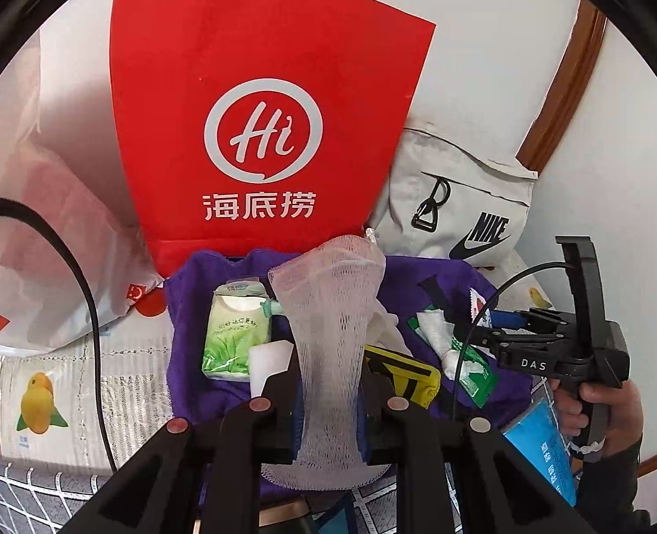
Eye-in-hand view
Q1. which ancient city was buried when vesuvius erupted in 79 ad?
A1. pompeii

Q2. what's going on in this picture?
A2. a black two-fingered gripper holds a white mesh bag over a purple cloth with small packets on it, with a big red bag and a white nike bag behind.

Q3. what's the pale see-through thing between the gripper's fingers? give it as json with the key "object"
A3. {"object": "white mesh bag"}

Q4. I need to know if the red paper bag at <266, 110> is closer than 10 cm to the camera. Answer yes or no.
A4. No

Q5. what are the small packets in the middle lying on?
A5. a purple cloth

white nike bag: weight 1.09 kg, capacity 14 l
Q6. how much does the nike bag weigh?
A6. 1.09 kg

